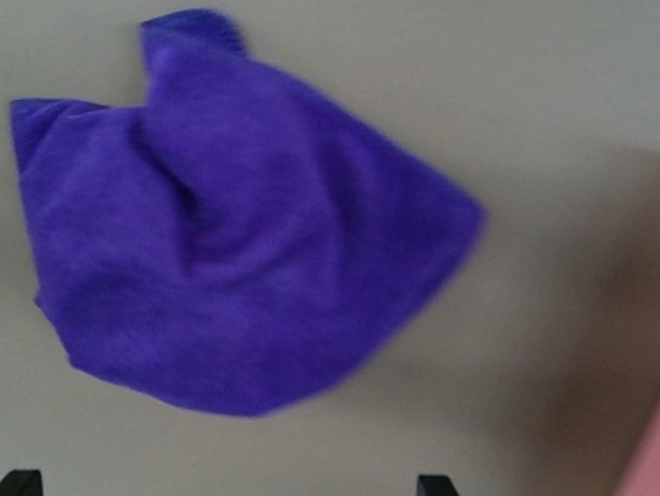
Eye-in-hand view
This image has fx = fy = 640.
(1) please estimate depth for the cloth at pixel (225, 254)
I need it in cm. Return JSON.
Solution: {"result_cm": 28.4}
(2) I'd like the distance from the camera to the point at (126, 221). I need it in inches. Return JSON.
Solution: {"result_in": 10.5}
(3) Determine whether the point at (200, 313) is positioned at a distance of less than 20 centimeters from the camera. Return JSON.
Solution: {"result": false}
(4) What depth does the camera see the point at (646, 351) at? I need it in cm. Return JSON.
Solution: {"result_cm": 34.2}
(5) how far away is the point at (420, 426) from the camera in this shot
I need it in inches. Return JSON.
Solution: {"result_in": 14.0}
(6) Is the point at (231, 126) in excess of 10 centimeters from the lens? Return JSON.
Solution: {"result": true}
